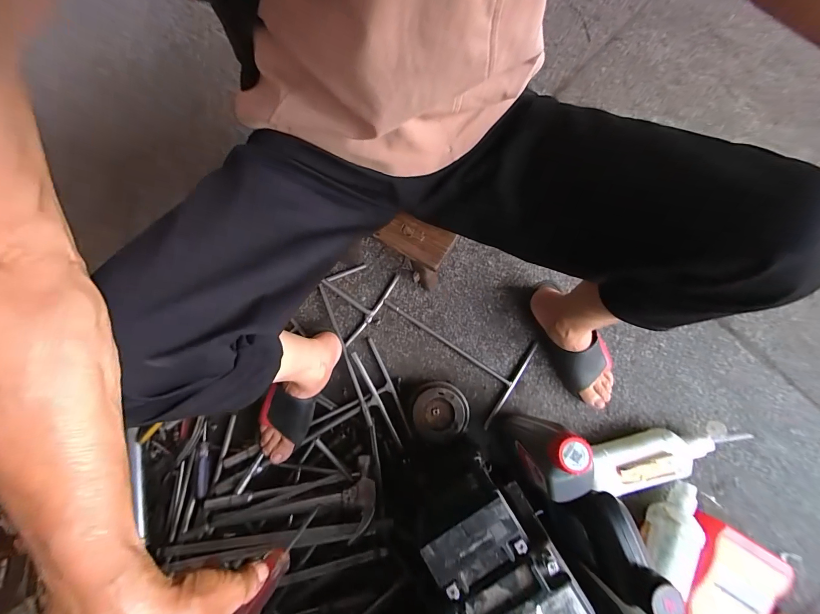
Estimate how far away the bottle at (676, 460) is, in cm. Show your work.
Edges: (594, 480), (753, 435)
Real size across the line of sight ≈ 28.0 cm
Size in the image = sqrt((753 - 594)^2 + (480 - 435)^2) = 165 px
Focal length ≈ 350 px
Distance = focal length * real size / size in the image = 350 * 28.0 / 165 = 59.4 cm
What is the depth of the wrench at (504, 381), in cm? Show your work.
Edges: (386, 301), (487, 428)
Real size across the line of sight ≈ 30.9 cm
Size in the image = sqrt((487 - 386)^2 + (428 - 301)^2) = 162 px
Distance = focal length * real size / size in the image = 350 * 30.9 / 162 = 66.8 cm
